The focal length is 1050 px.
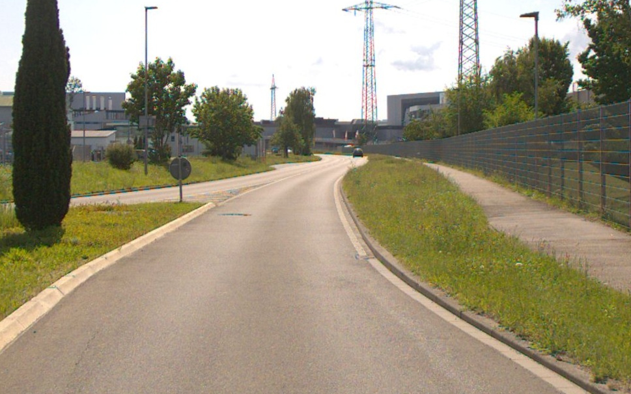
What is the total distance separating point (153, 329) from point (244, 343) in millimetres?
1068

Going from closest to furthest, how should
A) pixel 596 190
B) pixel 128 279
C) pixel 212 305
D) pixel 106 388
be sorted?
pixel 106 388 < pixel 212 305 < pixel 128 279 < pixel 596 190

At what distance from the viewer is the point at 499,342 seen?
842 cm

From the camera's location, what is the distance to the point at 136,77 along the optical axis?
66245 mm

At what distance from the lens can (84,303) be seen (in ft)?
35.2

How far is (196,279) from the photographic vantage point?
1266 cm

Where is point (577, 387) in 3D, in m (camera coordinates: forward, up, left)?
(6.83, -1.17, -1.69)

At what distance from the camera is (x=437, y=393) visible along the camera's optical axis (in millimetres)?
6758

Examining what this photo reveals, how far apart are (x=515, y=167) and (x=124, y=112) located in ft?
117

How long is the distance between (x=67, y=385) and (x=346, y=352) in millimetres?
2171

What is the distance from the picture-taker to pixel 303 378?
7326mm

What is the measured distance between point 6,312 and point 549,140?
64.5ft

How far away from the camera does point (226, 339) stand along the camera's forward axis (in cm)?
873

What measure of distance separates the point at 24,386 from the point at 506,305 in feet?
14.1

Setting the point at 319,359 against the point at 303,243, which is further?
the point at 303,243

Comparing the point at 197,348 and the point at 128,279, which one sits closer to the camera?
the point at 197,348

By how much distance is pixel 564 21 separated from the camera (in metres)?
27.0

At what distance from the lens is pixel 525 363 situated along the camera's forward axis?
25.1 ft

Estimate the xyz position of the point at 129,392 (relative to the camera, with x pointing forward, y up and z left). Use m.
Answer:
(6.75, -1.18, 1.18)

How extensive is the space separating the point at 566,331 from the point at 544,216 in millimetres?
14177

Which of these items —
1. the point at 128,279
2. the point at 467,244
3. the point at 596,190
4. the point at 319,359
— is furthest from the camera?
the point at 596,190

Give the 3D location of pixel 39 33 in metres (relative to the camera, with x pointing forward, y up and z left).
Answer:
(16.79, 2.50, 4.42)

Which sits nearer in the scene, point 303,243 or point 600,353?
point 600,353
